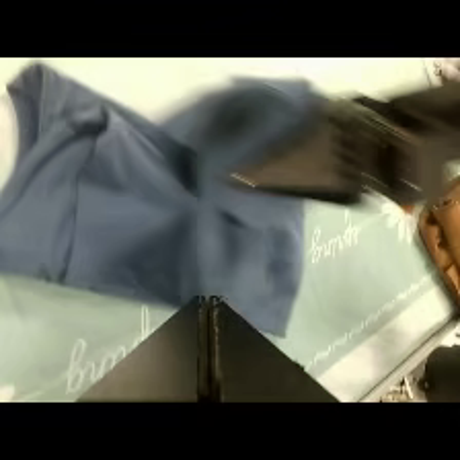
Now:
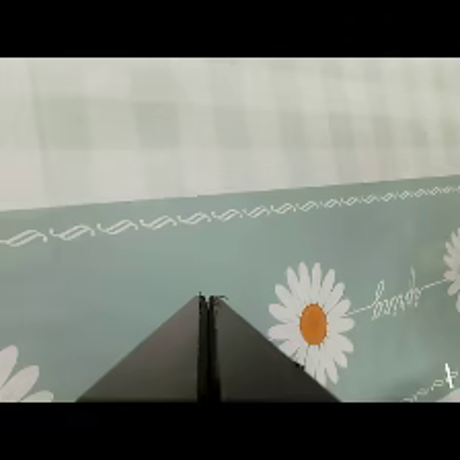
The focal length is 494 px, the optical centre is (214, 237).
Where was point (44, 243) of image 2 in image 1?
out of view
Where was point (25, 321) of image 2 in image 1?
out of view
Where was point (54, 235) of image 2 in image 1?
out of view
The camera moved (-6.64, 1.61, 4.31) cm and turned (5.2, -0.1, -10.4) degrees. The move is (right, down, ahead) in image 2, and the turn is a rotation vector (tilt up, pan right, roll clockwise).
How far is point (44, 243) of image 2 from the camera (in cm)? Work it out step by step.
Match in image 1: out of view, so can't triangulate
Depth by eye ≈ 33.0 cm
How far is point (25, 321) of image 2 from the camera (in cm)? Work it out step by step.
Match in image 1: out of view, so can't triangulate
Depth by eye ≈ 31.6 cm
